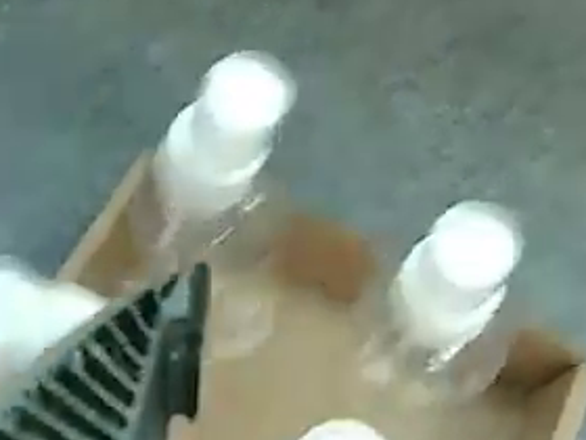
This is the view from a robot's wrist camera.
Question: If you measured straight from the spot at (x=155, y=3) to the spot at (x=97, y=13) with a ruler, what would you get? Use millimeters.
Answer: approx 24 millimeters

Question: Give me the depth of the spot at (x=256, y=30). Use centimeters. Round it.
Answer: I'd estimate 37 centimeters.

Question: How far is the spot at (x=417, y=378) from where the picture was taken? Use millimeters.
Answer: Its depth is about 238 millimeters.

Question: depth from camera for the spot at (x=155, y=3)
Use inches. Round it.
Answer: 15 inches, roughly.

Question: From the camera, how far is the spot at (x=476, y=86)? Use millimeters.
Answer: 366 millimeters or so.

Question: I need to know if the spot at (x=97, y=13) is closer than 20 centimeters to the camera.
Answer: No.

